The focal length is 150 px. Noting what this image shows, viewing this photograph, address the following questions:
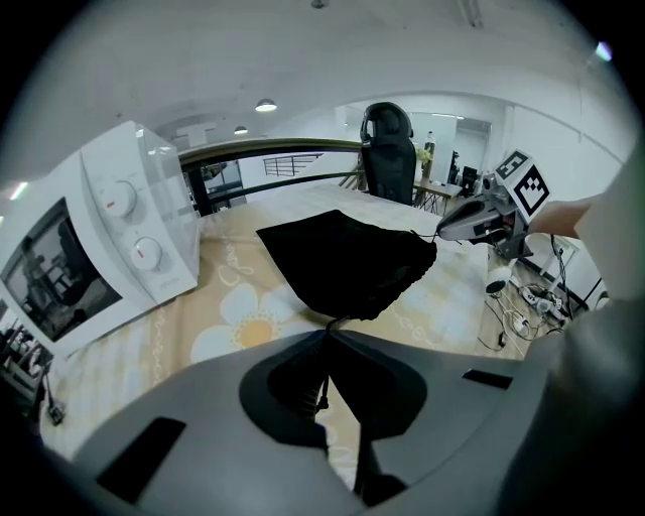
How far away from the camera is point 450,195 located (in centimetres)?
89.6

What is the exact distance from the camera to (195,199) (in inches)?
21.07

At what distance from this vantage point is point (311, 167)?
2370 mm

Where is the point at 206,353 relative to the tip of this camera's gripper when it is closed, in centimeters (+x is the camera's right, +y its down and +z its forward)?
(-14.4, 5.8, 2.2)

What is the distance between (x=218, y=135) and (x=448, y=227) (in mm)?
6920

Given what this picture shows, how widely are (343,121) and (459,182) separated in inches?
134.23

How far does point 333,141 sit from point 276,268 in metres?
0.945

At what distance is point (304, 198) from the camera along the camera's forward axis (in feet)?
2.006

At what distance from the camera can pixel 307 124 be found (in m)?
3.535

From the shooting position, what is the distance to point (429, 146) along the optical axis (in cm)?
179.8

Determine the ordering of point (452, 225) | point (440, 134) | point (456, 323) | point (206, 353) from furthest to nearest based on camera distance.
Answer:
1. point (440, 134)
2. point (452, 225)
3. point (456, 323)
4. point (206, 353)

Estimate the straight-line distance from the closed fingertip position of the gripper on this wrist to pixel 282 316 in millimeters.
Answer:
93

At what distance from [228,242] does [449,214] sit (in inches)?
18.44

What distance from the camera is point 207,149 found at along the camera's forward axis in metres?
0.465

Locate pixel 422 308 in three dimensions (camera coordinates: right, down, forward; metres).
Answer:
(0.132, 0.070, 0.178)

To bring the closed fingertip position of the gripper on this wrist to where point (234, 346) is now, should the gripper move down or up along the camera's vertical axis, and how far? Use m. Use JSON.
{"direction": "down", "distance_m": 0.049}

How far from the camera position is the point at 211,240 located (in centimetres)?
33.7

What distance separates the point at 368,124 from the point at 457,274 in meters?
0.698

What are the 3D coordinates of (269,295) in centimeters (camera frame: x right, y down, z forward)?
(-7.7, 5.5, 20.4)

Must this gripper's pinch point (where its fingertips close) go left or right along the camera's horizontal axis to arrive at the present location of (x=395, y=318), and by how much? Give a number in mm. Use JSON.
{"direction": "right", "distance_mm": 80}

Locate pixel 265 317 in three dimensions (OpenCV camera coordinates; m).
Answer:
(-0.073, 0.077, 0.176)

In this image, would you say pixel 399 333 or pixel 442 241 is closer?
pixel 399 333

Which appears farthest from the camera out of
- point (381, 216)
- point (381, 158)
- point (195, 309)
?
point (381, 158)

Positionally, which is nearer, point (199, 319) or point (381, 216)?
point (199, 319)

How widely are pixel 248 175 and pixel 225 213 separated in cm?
691.3

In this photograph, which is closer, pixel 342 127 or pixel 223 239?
pixel 223 239

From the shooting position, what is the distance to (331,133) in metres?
3.271
